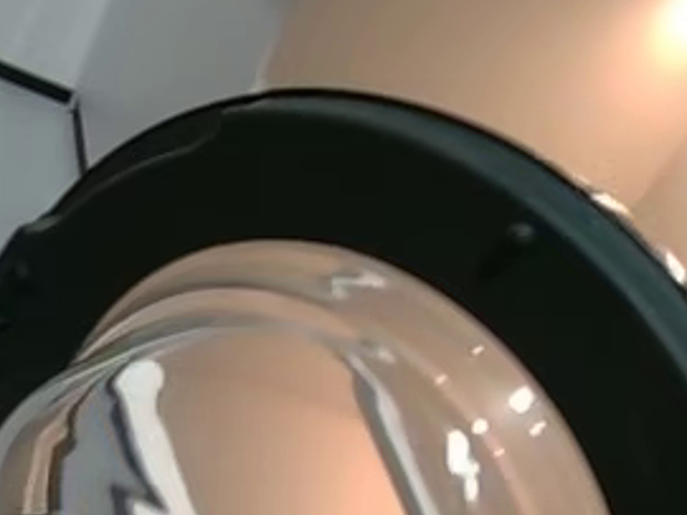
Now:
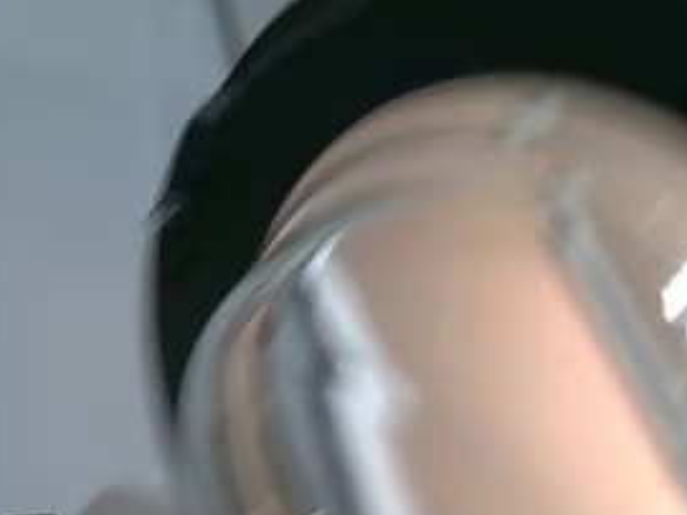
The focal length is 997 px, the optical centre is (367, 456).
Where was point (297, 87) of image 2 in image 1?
[126, 216]
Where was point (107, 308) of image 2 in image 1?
out of view
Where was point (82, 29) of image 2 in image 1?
out of view
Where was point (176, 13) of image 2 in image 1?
[32, 143]
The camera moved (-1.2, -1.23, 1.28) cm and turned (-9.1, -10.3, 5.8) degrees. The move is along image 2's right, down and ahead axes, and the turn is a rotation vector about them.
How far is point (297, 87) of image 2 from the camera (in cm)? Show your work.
In image 1: (126, 216)
Lens distortion: small
With the camera's turn undone = (126, 216) rotated by (9.1, 10.3, -5.8) degrees = (271, 68)
Disparity in x = 271 − 297 = -26 px
Pixels from centre = 271 − 367 = -96 px
Depth = (focal length × move right − pixels from centre × move ahead) ÷ disparity = (997 × (-1.2) − (-96) × 1.28) ÷ (-26) = (-1196.4 − (-122.88)) ÷ (-26) = -1073.52 ÷ (-26) = 41.3 cm
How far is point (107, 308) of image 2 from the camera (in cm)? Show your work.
In image 1: out of view, so can't triangulate
Depth by eye ≈ 98.5 cm
